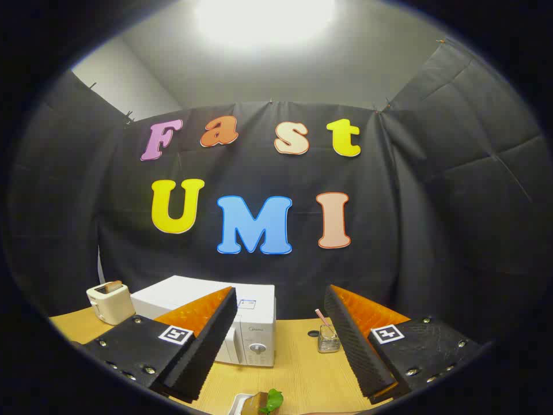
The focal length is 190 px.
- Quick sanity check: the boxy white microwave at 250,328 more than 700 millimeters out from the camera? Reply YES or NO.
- NO
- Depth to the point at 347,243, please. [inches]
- The camera is separated from the point at 347,243 by 31.8 inches.
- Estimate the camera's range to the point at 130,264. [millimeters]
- Measured from the camera, the point at 130,264 is 805 millimeters away.
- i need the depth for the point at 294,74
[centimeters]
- The z-distance from the camera to the point at 294,74 is 164.3 centimeters.
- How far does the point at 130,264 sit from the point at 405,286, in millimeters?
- The Euclidean distance from the point at 405,286 to the point at 130,264 measures 1416 millimeters.
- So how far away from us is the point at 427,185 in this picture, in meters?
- In camera coordinates, the point at 427,185 has a depth of 0.593 meters.
